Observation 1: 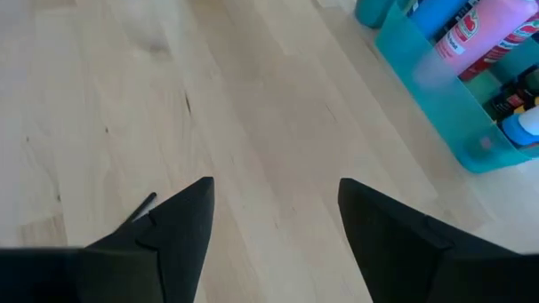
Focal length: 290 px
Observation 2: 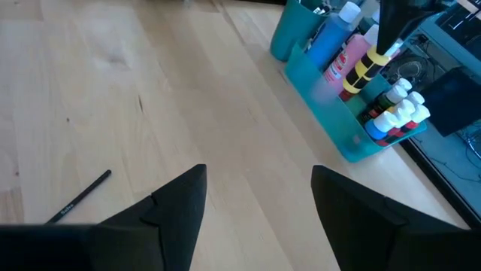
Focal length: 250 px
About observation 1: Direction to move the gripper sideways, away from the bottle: left.
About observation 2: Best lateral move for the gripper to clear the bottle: left.
